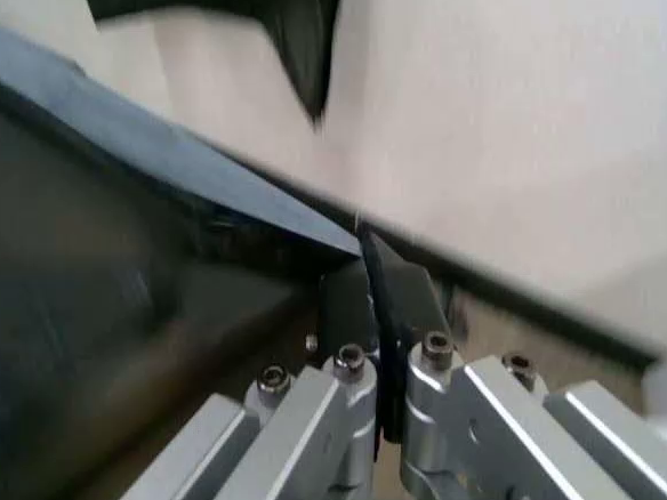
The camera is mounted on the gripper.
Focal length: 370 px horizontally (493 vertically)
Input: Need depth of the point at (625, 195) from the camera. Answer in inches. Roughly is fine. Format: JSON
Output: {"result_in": 14}
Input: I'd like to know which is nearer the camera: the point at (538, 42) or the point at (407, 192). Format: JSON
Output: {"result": "point at (538, 42)"}
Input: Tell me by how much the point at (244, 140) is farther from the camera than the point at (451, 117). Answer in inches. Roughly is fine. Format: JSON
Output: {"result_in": 5}
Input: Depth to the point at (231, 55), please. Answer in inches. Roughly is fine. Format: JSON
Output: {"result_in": 17}
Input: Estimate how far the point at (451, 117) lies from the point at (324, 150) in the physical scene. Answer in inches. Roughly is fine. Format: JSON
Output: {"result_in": 6}
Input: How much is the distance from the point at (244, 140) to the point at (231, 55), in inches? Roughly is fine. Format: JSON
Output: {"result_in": 4}
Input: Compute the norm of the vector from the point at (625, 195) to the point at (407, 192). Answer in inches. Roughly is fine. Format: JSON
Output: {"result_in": 8}
